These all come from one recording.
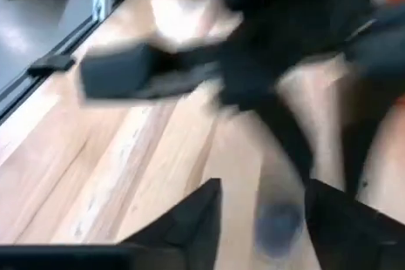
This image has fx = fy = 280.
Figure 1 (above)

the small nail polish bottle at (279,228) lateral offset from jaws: Right by 17 millimeters
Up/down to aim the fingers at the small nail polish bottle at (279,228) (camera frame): Down
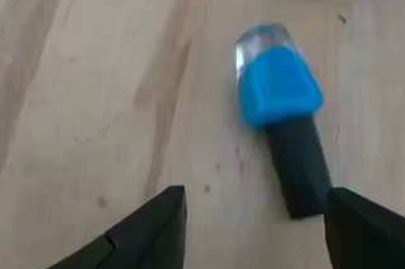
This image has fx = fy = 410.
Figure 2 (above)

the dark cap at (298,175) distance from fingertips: 21 millimeters
